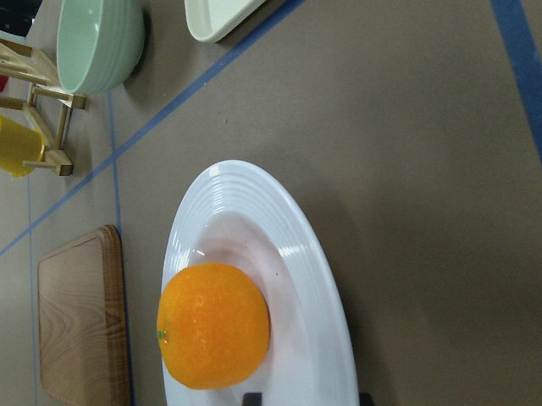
Point <104, 342> sits 41.7 cm from the camera.
Point <296, 196> sits 24.3 cm from the camera.
Point <306, 254> sits 17.0 cm from the camera.
Point <29, 142> sits 55.2 cm from the camera.
Point <148, 239> sits 38.5 cm from the camera.
Point <492, 226> sits 16.2 cm from the camera.
The distance from the camera to point <271, 370> is 22.8 cm.
